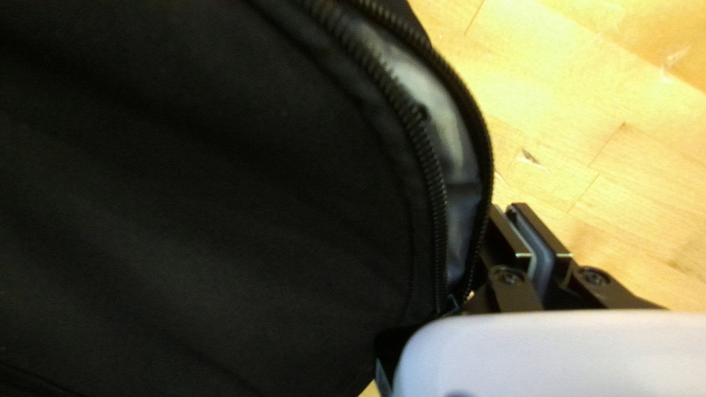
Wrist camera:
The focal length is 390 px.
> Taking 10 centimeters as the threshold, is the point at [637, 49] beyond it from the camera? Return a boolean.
true
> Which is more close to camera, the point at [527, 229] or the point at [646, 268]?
point at [527, 229]
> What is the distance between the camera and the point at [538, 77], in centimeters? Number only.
20.0
